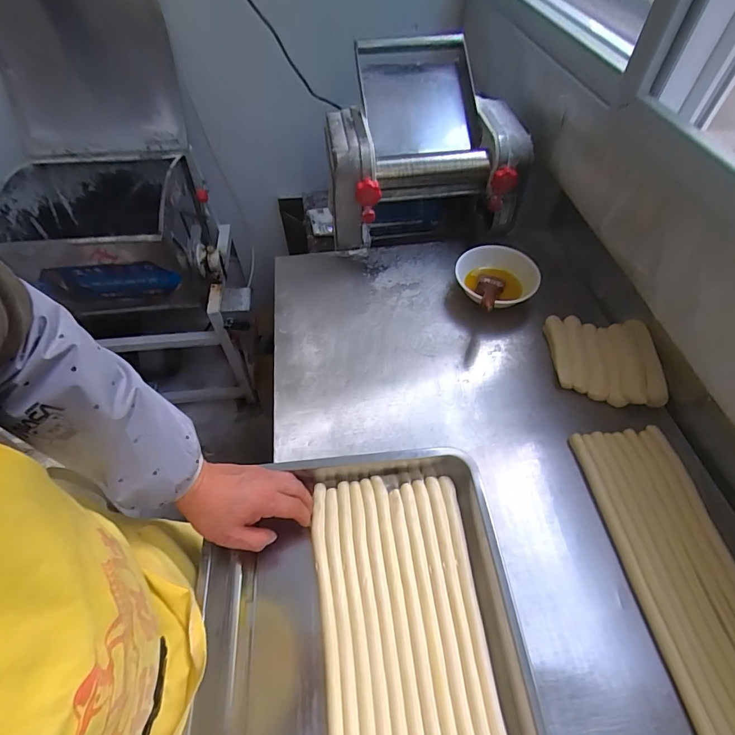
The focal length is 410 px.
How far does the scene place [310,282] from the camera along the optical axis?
2.660ft

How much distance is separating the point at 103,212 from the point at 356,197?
2.693ft

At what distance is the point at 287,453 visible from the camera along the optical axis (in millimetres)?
604

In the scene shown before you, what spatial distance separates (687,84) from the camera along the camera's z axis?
21.48 inches

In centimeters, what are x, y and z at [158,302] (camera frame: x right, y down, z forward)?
(-55.6, -17.4, 109.2)

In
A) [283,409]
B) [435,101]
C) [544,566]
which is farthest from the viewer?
[435,101]

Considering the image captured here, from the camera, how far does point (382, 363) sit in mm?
679

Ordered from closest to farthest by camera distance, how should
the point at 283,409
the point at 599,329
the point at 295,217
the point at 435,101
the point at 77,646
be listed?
the point at 77,646, the point at 283,409, the point at 599,329, the point at 435,101, the point at 295,217

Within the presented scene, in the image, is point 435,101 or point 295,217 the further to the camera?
point 295,217

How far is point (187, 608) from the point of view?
40.1 cm

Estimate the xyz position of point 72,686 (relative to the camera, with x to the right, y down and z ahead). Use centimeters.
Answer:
(-14.7, 15.9, 20.4)

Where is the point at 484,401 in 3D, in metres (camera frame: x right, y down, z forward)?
(0.185, 0.054, 0.646)

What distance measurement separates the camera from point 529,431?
0.61 metres

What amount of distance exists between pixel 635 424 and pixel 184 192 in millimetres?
1124

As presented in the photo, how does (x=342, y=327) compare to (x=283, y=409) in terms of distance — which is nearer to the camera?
(x=283, y=409)

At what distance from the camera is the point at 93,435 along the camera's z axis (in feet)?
1.24

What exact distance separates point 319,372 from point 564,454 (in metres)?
0.39

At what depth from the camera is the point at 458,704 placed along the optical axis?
424 millimetres

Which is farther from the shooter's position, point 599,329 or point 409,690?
point 599,329

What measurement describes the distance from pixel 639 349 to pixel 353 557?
21.32 inches

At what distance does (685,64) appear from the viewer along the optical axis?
0.52 m

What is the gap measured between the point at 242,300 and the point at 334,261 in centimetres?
39.6

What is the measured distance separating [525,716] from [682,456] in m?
0.42
